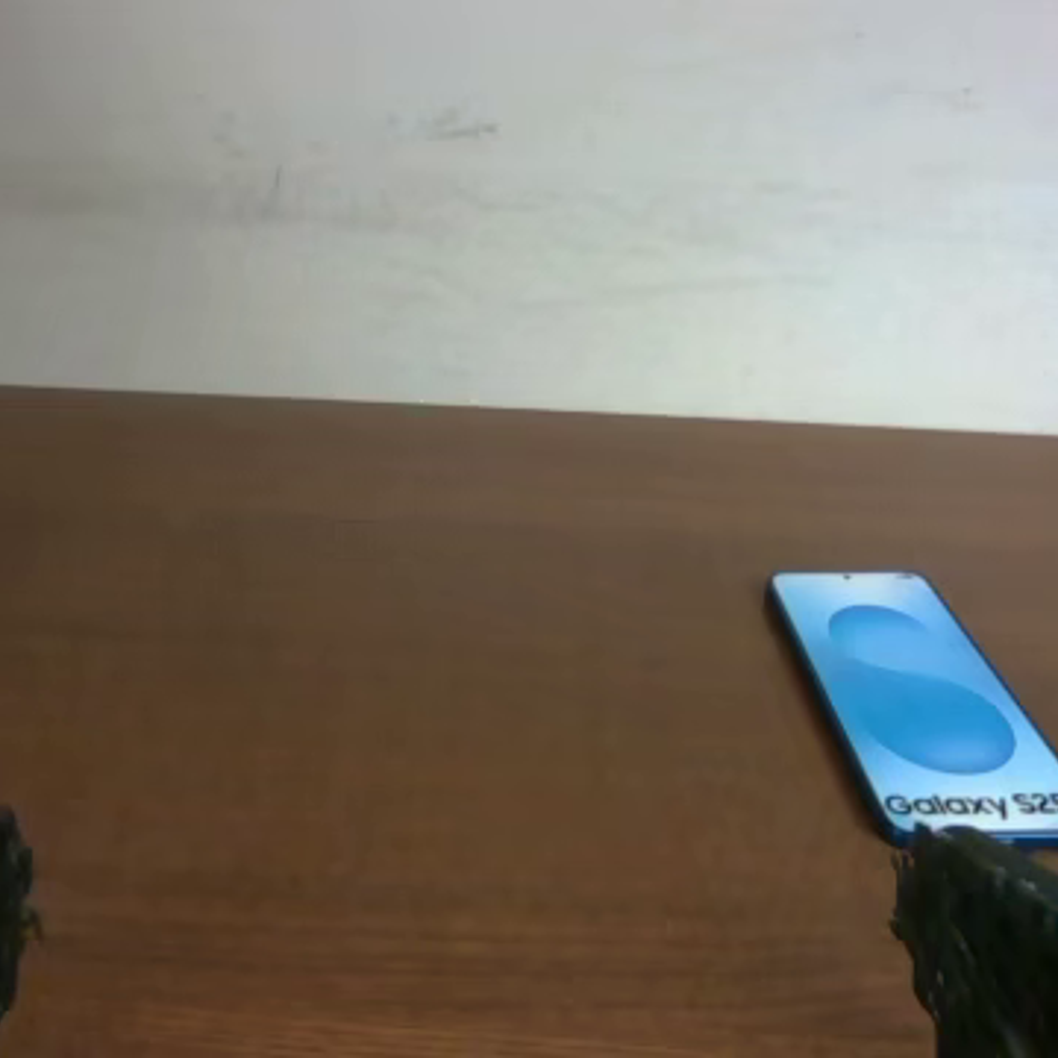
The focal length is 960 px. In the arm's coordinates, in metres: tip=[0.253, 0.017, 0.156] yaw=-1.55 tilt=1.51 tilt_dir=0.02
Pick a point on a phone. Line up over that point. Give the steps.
Phone: pixel (959, 765)
Where the gripper would land: below the image
Offset right in the image ≈ 0.173 m
Offset up in the image ≈ 0.187 m
Image right, in the arm's axes = (cos(yaw), sin(yaw)) = (cos(-1.55), sin(-1.55)) = (0.021, -1.000)
Image up, in the arm's axes = (-sin(yaw), cos(yaw)) = (1.000, 0.021)
Move = offset right · image right + offset up · image up = 0.173 · (0.021, -1.000) + 0.187 · (1.000, 0.021) = (0.191, -0.169) m
Target = tip + move = (0.253, 0.017) + (0.191, -0.169) = (0.444, -0.152) m
Length of the move = √(0.191² + (-0.169)²) = 0.255 m
Lined up before moving (within 0.02 m)? 0.255 ≥ 0.02, so no
